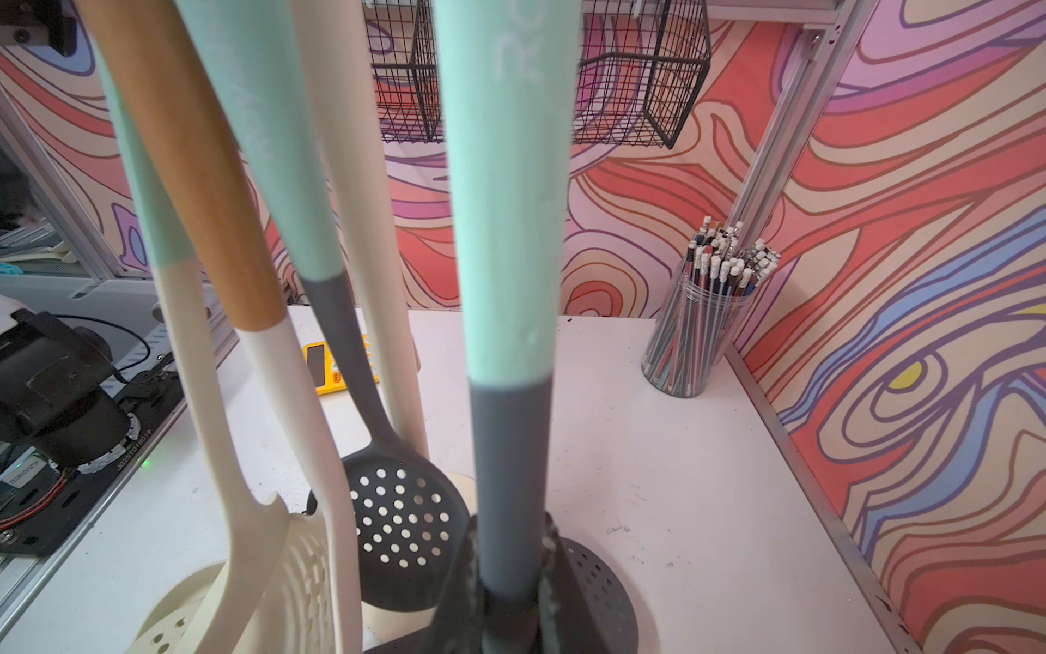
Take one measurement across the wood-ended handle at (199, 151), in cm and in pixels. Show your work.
Real size ≈ 1.9 cm
Opposite edges: (158, 172), (233, 135)
Size in the image = sqrt((233 - 158)^2 + (172 - 135)^2) = 84 px
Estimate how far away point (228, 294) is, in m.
0.103
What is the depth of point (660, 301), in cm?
64.3
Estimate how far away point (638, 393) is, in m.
0.482
